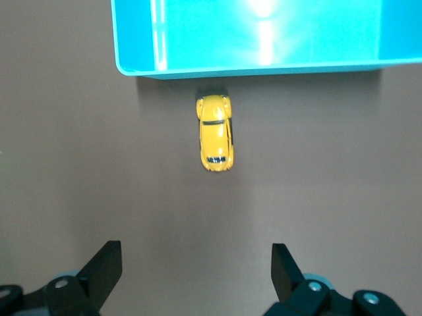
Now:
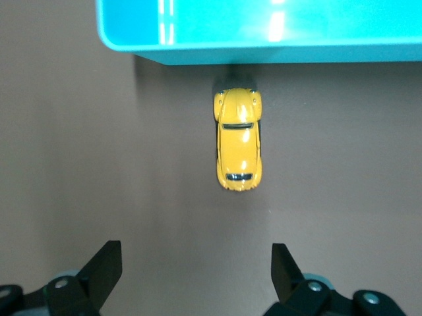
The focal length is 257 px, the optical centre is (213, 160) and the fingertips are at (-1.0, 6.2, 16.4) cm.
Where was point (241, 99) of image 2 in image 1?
[215, 103]
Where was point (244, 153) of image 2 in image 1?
[219, 142]
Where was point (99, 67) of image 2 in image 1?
[110, 82]
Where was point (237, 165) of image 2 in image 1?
[215, 151]
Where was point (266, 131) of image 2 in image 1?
[236, 125]
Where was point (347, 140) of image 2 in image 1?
[297, 130]
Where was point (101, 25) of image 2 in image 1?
[117, 58]
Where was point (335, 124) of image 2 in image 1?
[287, 119]
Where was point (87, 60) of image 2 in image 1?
[101, 78]
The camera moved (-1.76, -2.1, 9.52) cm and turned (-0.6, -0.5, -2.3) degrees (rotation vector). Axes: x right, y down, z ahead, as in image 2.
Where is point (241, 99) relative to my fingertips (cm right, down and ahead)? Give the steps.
Match in image 1: (215, 103)
Lens distortion: small
Without the rotation = (215, 103) rotated by (0.6, 0.5, 2.3) degrees = (220, 100)
Parallax in x = 220 - 241 = -21 px
Pixels from centre = 220 - 213 = 7 px
Depth = (focal length * move right - pixels from centre * move ahead) / parallax = (257 * (-1.76) - 7 * 9.52) / (-21) = (-452.32 - 66.64) / (-21) = -518.96 / (-21) = 24.7 cm
Right of the camera = (x - centre x) * depth / focal length = (241 - 213) * 24.7 / 257 = 2.7 cm
Down from the camera = (y - centre y) * depth / focal length = (99 - 160) * 24.7 / 257 = -5.9 cm
From the fingertips = (right, down, depth) - fingertips = (2.7, -5.9, 24.7) - (-1.0, 6.2, 16.4) = (3.7, -12.1, 8.3) cm
If I closed now, would that point be between the fingertips? no
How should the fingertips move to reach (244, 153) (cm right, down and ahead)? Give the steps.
Match in image 1: (219, 142)
Lens distortion: small
Without the rotation = (219, 142) rotated by (0.6, 0.5, 2.3) degrees = (222, 140)
Parallax in x = 222 - 244 = -22 px
Pixels from centre = 222 - 213 = 9 px
Depth = (focal length * move right - pixels from centre * move ahead) / parallax = (257 * (-1.76) - 9 * 9.52) / (-22) = (-452.32 - 85.68) / (-22) = -538 / (-22) = 24.5 cm
Right of the camera = (x - centre x) * depth / focal length = (244 - 213) * 24.5 / 257 = 3.0 cm
Down from the camera = (y - centre y) * depth / focal length = (153 - 160) * 24.5 / 257 = -0.7 cm
From the fingertips = (right, down, depth) - fingertips = (3.0, -0.7, 24.5) - (-1.0, 6.2, 16.4) = (4.0, -6.9, 8.1) cm
If I closed now, would that point be between the fingertips? no
